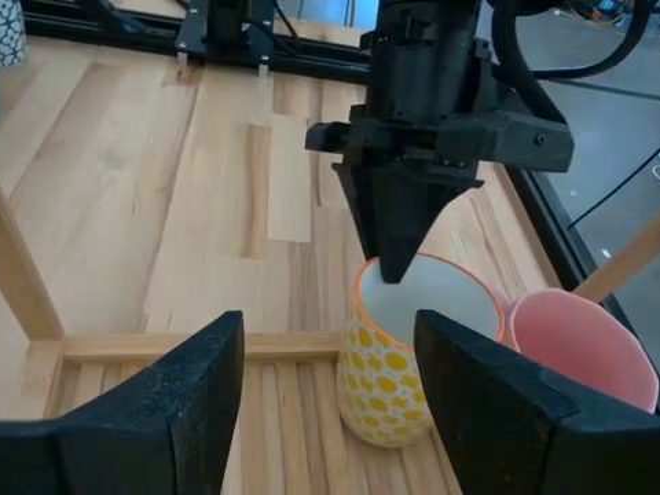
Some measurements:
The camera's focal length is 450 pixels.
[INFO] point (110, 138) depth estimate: 44.9cm
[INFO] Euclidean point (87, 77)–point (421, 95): 44.4cm
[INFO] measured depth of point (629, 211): 223.2cm
